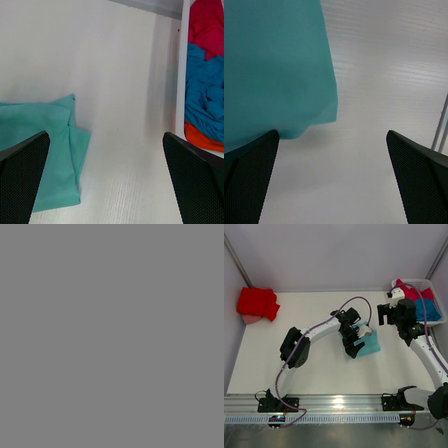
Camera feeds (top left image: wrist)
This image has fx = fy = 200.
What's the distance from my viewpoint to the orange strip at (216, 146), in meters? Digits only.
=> 0.338
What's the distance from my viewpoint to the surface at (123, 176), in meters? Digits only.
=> 0.373
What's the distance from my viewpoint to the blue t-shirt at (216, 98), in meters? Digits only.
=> 0.359
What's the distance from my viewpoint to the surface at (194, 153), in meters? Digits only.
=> 0.100
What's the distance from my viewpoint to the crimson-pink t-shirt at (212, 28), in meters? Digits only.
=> 0.440
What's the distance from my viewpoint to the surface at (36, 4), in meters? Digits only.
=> 0.444
